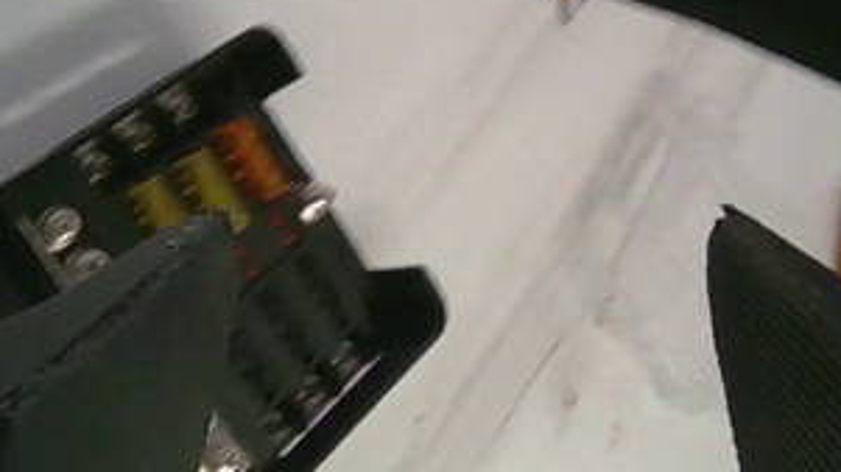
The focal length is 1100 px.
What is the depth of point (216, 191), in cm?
23.0
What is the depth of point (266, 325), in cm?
23.9
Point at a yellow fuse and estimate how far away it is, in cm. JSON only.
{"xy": [205, 182], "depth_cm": 23.0}
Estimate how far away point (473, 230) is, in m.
0.32
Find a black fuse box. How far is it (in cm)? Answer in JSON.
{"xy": [322, 330], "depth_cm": 24.8}
